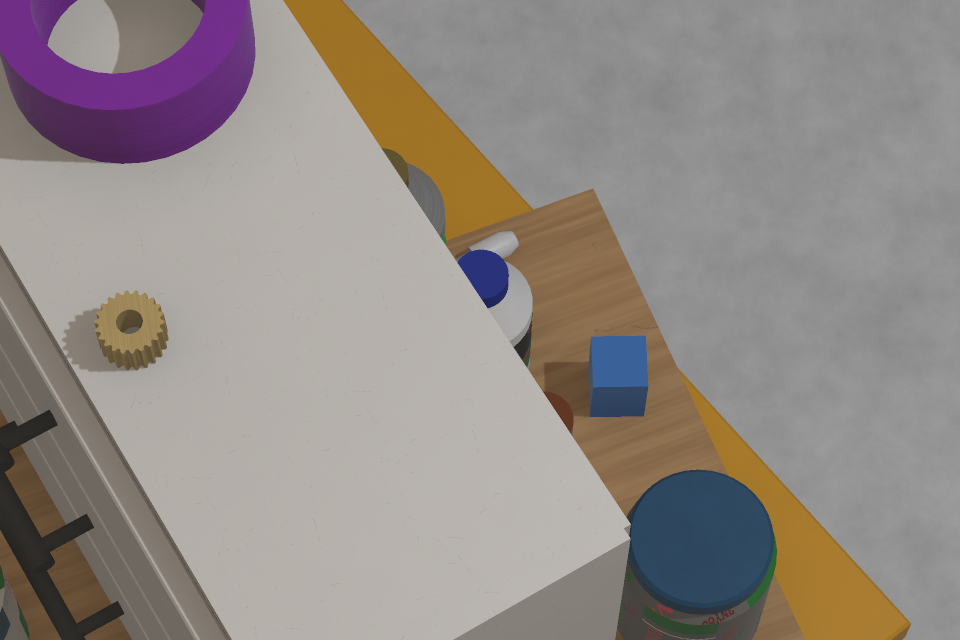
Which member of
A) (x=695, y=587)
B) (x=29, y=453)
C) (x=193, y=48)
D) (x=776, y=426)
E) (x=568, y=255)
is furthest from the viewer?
(x=776, y=426)

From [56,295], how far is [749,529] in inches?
17.15

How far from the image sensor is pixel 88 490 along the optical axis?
4.109 ft

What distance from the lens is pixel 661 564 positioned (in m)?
1.430

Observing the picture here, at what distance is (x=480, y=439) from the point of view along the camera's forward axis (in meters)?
1.145

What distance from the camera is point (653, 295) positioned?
2590mm

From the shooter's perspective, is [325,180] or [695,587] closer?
[325,180]

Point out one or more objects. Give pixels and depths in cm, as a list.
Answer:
- block (618, 376): 154.9 cm
- gear (128, 317): 115.7 cm

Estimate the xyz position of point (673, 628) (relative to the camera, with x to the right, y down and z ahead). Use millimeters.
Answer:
(103, 164, 1449)

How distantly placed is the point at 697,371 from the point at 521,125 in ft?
1.013

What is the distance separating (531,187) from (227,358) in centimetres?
149.3

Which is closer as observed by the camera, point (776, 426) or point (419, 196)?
point (419, 196)

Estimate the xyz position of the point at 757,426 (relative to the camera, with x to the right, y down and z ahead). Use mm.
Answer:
(257, 99, 2534)

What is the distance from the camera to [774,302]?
101.87 inches

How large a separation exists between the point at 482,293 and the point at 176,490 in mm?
386

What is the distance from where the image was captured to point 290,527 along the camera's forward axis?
44.43 inches

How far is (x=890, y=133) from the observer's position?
8.743ft

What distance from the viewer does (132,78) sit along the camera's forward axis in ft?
3.815
